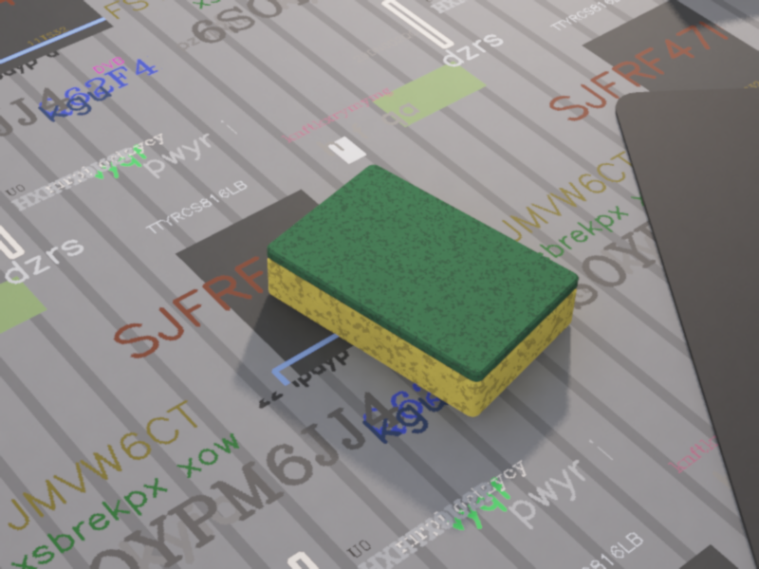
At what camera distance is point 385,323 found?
0.60 metres

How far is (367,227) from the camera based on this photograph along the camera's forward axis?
63.4 cm

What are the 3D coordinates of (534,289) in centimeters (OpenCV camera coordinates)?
(6.3, 0.2, 61.0)

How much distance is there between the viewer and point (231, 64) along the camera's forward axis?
0.76 metres

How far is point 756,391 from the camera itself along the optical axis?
1.995 ft

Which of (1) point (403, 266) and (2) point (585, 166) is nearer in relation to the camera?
(1) point (403, 266)

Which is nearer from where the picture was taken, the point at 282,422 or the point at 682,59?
the point at 282,422

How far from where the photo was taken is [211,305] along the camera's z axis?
0.64 meters

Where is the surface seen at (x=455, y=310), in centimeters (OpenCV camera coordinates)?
(3.1, 1.0, 60.1)

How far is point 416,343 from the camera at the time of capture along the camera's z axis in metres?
0.59

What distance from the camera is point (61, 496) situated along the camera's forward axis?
0.57 metres

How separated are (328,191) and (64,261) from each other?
0.12 m

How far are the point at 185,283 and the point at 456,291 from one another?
12.1 cm

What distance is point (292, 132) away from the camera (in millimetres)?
720

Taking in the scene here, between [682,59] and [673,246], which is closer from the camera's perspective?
[673,246]

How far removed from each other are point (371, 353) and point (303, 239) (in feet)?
0.18

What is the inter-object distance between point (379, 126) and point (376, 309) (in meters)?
0.15

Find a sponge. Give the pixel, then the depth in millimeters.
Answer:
[422, 287], 609 millimeters
